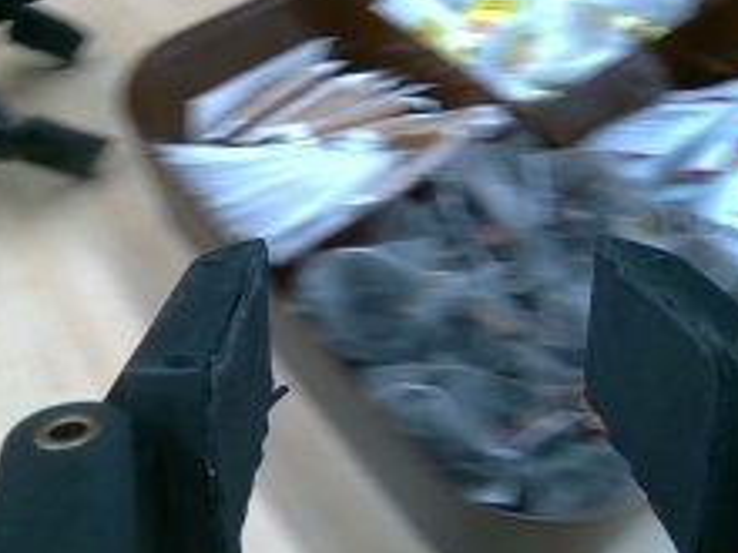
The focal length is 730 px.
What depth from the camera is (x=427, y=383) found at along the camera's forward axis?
0.693ft

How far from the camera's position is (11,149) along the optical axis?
1.004ft

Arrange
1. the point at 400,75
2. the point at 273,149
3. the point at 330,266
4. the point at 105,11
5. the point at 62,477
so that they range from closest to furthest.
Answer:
the point at 62,477
the point at 330,266
the point at 273,149
the point at 400,75
the point at 105,11

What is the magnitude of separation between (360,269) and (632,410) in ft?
0.51

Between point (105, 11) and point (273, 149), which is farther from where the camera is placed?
point (105, 11)

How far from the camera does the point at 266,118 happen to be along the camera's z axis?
12.32 inches

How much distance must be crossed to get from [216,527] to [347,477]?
185 mm

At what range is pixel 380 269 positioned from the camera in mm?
241

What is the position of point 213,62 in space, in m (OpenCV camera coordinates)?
(-0.068, -0.094, 0.315)

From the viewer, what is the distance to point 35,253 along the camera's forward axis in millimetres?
322

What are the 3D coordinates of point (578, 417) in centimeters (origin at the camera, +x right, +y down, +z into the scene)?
(5.8, 3.9, 20.3)

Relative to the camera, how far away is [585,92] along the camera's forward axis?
0.30 metres

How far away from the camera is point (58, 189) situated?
34.4cm

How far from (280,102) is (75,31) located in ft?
0.49

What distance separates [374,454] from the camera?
0.745ft

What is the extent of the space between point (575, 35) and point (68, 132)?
22.9 centimetres

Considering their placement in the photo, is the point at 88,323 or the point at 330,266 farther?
the point at 88,323

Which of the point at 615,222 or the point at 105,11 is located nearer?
the point at 615,222

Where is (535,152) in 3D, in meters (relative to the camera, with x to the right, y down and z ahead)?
(0.064, -0.048, 0.277)

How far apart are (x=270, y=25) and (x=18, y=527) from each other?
0.987 feet

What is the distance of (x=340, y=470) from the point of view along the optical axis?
0.837 ft

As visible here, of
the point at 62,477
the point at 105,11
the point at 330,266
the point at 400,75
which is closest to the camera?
the point at 62,477

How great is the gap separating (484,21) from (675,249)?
14.8 centimetres
